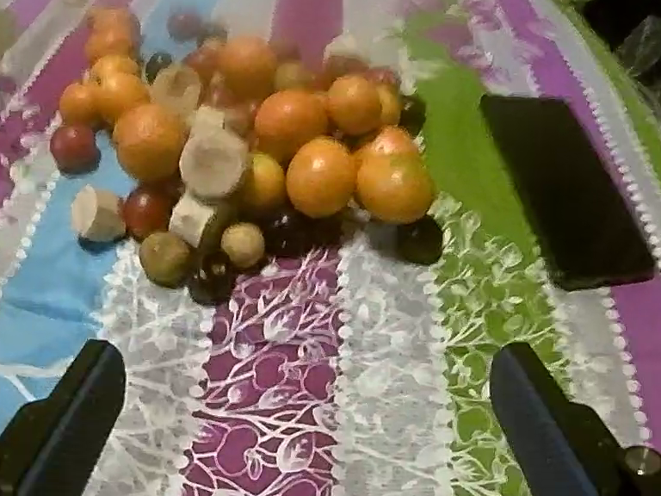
[request] Estimate the camera-relative 3D coordinates of the black phone. Units: cm. Axes: x right, y down, z forward.
[reply] 17.0, 0.8, 27.9
